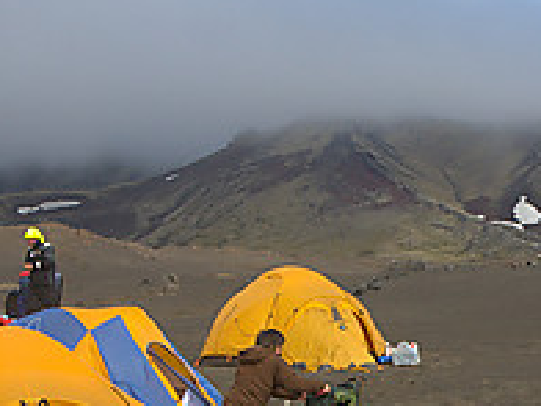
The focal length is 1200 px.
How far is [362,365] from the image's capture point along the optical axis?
21351 mm

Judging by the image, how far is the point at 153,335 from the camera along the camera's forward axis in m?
16.5

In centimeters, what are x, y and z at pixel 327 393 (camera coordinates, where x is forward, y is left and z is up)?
(1352, -66, -217)

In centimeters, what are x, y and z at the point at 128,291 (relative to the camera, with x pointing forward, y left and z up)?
(4150, 471, -306)

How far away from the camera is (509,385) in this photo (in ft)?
59.4

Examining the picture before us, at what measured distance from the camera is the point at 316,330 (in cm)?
2149

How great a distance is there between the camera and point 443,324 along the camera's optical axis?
28.3 meters

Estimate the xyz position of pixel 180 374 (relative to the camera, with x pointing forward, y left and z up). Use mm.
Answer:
(15943, 1148, -2275)

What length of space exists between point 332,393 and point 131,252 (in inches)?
1838

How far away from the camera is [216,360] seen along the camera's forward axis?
22885 mm

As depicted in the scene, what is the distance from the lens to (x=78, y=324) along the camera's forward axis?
15024 mm

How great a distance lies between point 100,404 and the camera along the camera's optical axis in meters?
9.30

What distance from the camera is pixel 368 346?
21816mm
